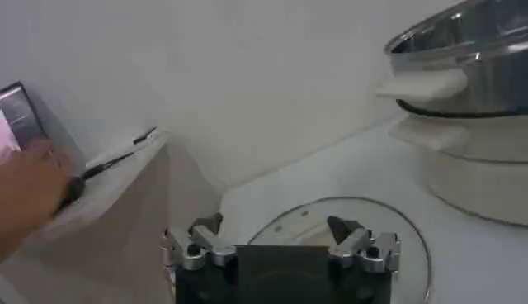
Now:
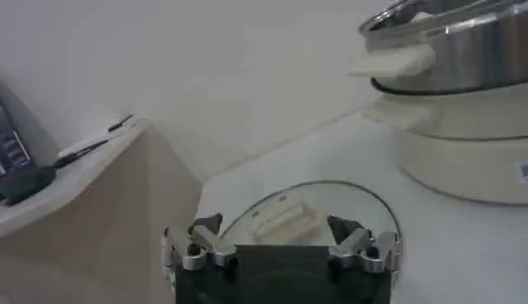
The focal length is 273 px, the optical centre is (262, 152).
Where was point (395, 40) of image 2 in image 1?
[425, 63]
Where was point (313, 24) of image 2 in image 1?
[334, 40]
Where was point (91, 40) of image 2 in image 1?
[120, 57]
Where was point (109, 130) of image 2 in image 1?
[134, 143]
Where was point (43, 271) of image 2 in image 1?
[66, 277]
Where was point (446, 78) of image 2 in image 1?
[479, 101]
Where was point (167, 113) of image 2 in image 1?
[189, 126]
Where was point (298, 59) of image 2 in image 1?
[318, 74]
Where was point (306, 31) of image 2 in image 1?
[327, 47]
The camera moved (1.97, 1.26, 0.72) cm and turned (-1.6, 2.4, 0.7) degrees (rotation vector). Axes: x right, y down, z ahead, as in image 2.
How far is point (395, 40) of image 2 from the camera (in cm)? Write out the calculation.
Match in image 1: (425, 63)
Lens distortion: small
Corrected for the turn = (425, 63) rotated by (1.6, -2.4, -0.7) degrees = (410, 55)
Parallax in x = 410 - 395 = 15 px
Pixels from centre = 410 - 262 = 148 px
Depth = (focal length * move right - pixels from centre * move ahead) / parallax = (273 * 1.97 - 148 * 0.72) / 15 = (537.81 - 106.56) / 15 = 431.25 / 15 = 28.8 cm
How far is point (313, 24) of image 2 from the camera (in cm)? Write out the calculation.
Match in image 1: (334, 40)
Lens distortion: small
Corrected for the turn = (334, 40) rotated by (1.6, -2.4, -0.7) degrees = (321, 31)
Parallax in x = 321 - 313 = 8 px, too small to triangulate
Depth by eye: about 59.7 cm
